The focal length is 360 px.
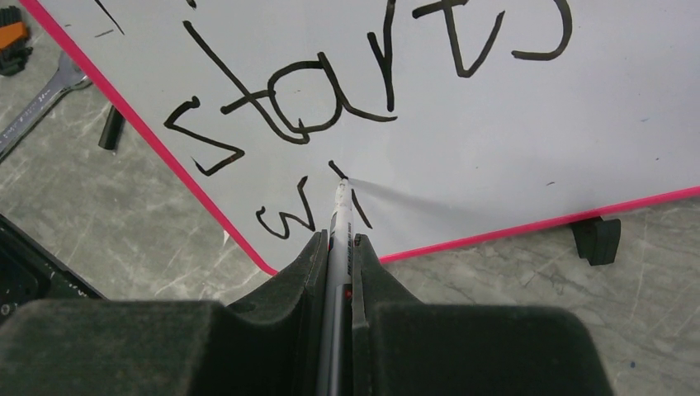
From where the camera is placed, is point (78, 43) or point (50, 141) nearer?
point (78, 43)

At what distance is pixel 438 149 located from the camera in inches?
6.96

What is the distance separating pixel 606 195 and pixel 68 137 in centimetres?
46.0

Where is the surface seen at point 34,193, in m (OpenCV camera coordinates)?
(-0.329, -0.003, 0.361)

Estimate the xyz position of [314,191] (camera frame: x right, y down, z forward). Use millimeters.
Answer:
(-23, -3, 197)

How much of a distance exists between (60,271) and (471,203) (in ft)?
1.268

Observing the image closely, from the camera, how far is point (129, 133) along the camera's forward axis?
1.096ft

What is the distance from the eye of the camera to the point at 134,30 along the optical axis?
0.454 ft

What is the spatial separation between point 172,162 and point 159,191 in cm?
15.8

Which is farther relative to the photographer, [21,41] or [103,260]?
[21,41]

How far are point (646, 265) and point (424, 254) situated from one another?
134 millimetres

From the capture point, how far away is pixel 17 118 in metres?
0.367

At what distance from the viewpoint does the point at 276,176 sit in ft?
0.623

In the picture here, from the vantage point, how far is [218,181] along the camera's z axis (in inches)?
7.56

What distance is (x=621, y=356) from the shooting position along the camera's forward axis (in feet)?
0.705

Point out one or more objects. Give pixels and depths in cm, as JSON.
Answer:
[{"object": "board", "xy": [536, 124], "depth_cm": 16.7}, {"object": "white marker", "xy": [340, 210], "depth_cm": 15.9}]

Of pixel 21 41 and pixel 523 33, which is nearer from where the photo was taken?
pixel 523 33

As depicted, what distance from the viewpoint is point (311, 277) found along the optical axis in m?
0.095
